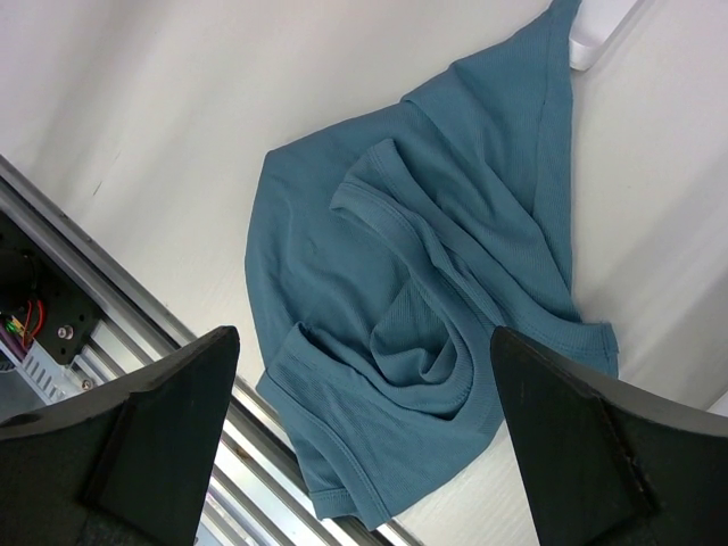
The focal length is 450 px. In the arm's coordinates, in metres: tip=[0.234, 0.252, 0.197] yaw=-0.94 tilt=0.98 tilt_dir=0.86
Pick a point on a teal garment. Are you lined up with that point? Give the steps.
Teal garment: pixel (411, 224)
Where the gripper would land if lowered straight down: (440, 323)
Gap right in the picture ≈ -0.016 m
Gap up in the picture ≈ 0.065 m
Picture right, in the arm's axes = (cos(yaw), sin(yaw)) = (cos(-0.94), sin(-0.94)) = (0.590, -0.808)
Picture up, in the arm's axes = (-sin(yaw), cos(yaw)) = (0.808, 0.590)
Move = gap right × picture right + gap up × picture up = -0.016 × (0.590, -0.808) + 0.065 × (0.808, 0.590) = (0.043, 0.051) m
Goal = tip + move = (0.234, 0.252) + (0.043, 0.051) = (0.277, 0.303) m
Distance to move = √(0.043² + 0.051²) = 0.067 m
Lined up (within 0.02 m)? 0.067 ≥ 0.02, so no
